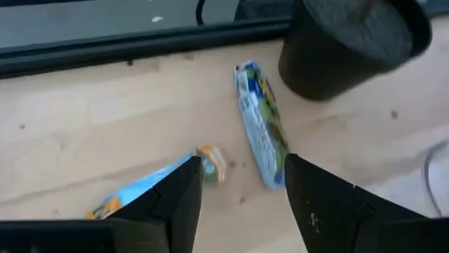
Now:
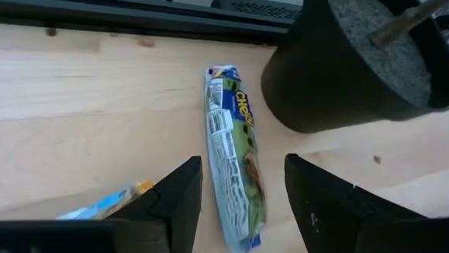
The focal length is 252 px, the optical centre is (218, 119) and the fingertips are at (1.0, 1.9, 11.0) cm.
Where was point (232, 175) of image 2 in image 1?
[261, 135]
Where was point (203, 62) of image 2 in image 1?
[231, 62]
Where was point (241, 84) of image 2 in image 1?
[261, 73]
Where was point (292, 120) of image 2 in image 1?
[308, 92]
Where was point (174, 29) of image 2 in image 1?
[204, 43]
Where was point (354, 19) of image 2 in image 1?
[335, 5]
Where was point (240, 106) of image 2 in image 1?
[263, 88]
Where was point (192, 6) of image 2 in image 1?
[215, 25]
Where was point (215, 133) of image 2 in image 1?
[247, 110]
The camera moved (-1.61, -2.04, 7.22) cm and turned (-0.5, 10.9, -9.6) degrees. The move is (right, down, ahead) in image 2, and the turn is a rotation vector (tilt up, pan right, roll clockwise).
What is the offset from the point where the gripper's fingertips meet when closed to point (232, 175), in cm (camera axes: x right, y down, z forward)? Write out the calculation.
Match in image 1: (261, 135)
Lens distortion: small
Without the rotation = (261, 135) rotated by (0.5, -10.9, 9.6) degrees = (210, 135)
Disparity in y = 135 - 175 = -40 px
Pixels from centre = 135 - 119 = 16 px
Depth = (focal length * move down - pixels from centre * move ahead) / disparity = (252 * (-2.04) - 16 * 7.22) / (-40) = (-514.08 - 115.52) / (-40) = -629.6 / (-40) = 15.7 cm
Right of the camera = (x - centre x) * depth / focal length = (232 - 218) * 15.7 / 252 = 0.9 cm
Down from the camera = (y - centre y) * depth / focal length = (175 - 119) * 15.7 / 252 = 3.5 cm
From the fingertips = (right, down, depth) - fingertips = (0.9, 3.5, 15.7) - (1.0, 1.9, 11.0) = (-0.1, 1.6, 4.7) cm
Would closing now pinch that exact spot? no
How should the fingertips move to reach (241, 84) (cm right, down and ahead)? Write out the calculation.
Match in image 1: (261, 73)
Lens distortion: small
Without the rotation = (261, 73) rotated by (0.5, -10.9, 9.6) degrees = (220, 75)
Disparity in x = 220 - 241 = -21 px
Pixels from centre = 220 - 218 = 2 px
Depth = (focal length * move right - pixels from centre * move ahead) / disparity = (252 * (-1.61) - 2 * 7.22) / (-21) = (-405.72 - 14.44) / (-21) = -420.16 / (-21) = 20.0 cm
Right of the camera = (x - centre x) * depth / focal length = (241 - 218) * 20.0 / 252 = 1.8 cm
Down from the camera = (y - centre y) * depth / focal length = (84 - 119) * 20.0 / 252 = -2.8 cm
From the fingertips = (right, down, depth) - fingertips = (1.8, -2.8, 20.0) - (1.0, 1.9, 11.0) = (0.8, -4.7, 9.0) cm
Would closing now pinch that exact spot? no
